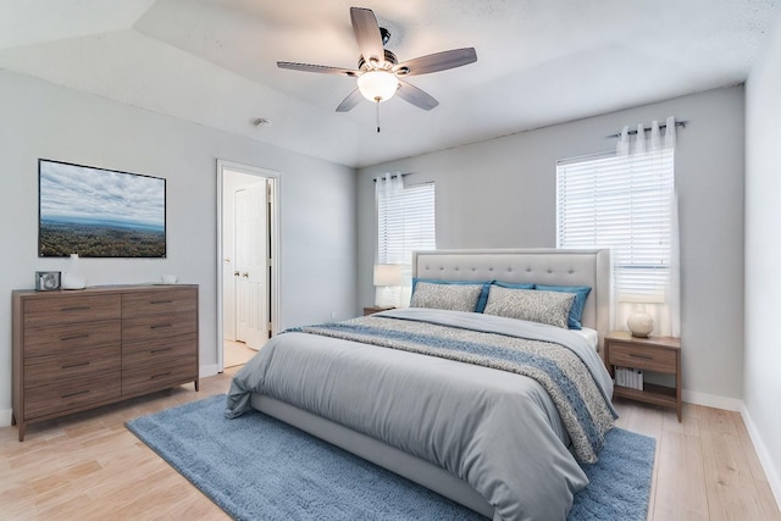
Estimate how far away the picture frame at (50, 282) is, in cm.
273.2
